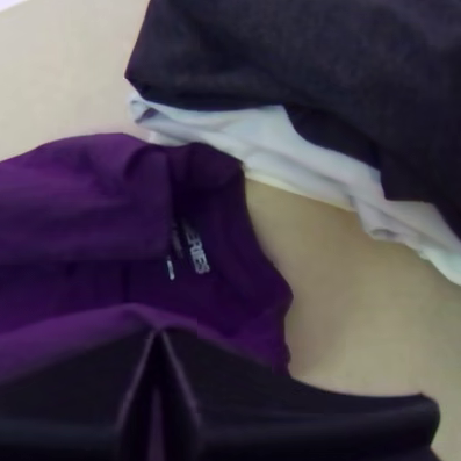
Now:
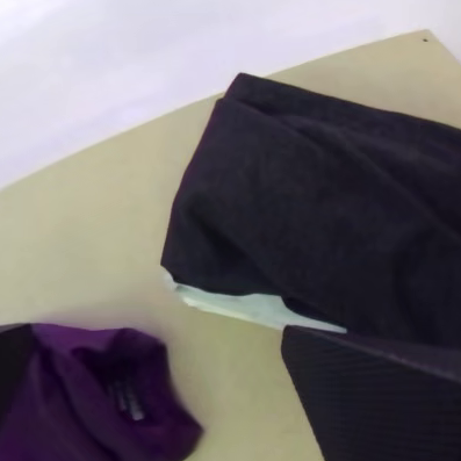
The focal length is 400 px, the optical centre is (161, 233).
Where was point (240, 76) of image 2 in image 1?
out of view
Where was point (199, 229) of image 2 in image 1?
[183, 21]
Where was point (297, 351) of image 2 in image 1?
on the gripper
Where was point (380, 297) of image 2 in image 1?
[436, 108]
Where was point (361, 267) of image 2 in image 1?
[411, 64]
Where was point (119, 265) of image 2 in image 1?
[70, 106]
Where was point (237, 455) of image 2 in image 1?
hidden
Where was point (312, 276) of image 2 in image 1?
[344, 71]
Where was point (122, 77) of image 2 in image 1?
out of view
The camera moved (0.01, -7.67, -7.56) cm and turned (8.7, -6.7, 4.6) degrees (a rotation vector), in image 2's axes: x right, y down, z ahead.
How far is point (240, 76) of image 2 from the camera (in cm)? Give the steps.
In image 1: out of view, so can't triangulate
Depth ≈ 29.3 cm
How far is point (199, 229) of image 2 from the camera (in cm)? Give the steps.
In image 1: (183, 21)
Lens distortion: too large to triangulate
Depth ≈ 26.6 cm
